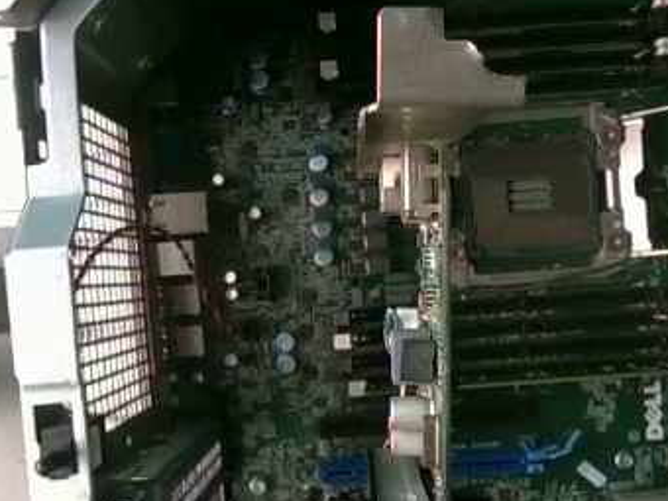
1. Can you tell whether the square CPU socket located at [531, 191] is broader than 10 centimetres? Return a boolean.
false
